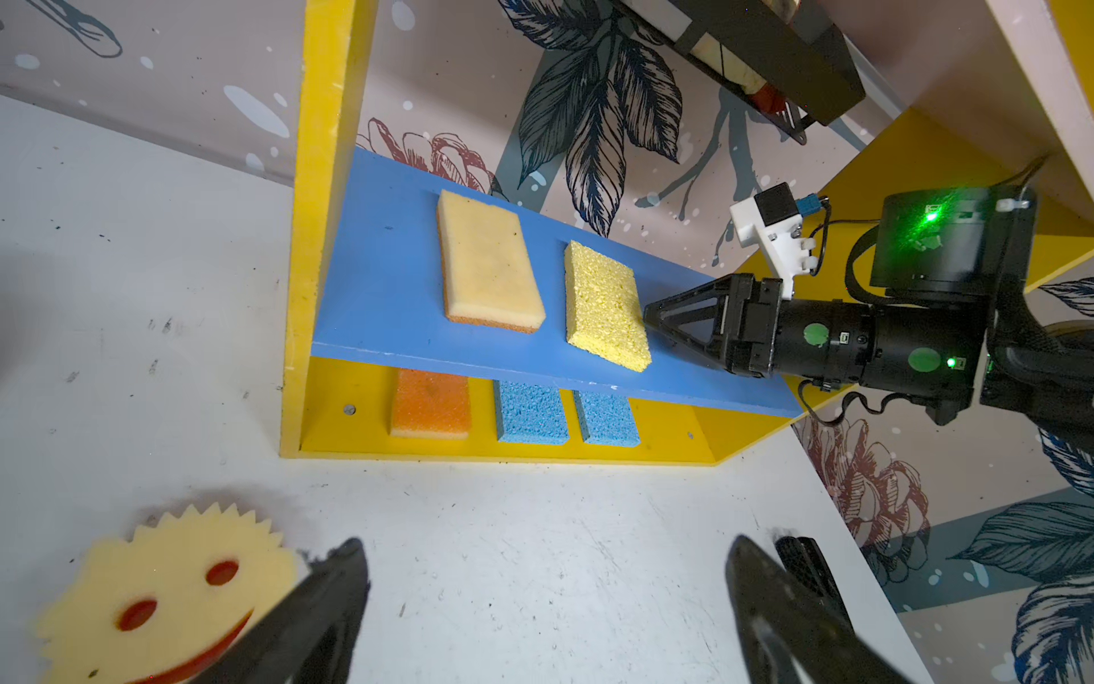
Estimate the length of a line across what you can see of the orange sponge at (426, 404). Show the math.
Physical size: about 6.8 cm
Edge pixels: (392, 402), (470, 407)
Size in pixels = sqrt((470 - 392)^2 + (407 - 402)^2) = 78 px
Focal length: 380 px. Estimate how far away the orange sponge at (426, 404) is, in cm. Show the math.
Distance from the camera = focal length * physical size / size in pixels = 380 * 6.8 / 78 = 33.1 cm
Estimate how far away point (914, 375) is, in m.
0.25
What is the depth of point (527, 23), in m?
0.43
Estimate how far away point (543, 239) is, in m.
0.39
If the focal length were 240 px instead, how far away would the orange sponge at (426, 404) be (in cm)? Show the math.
Distance from the camera = focal length * physical size / size in pixels = 240 * 6.8 / 78 = 20.9 cm
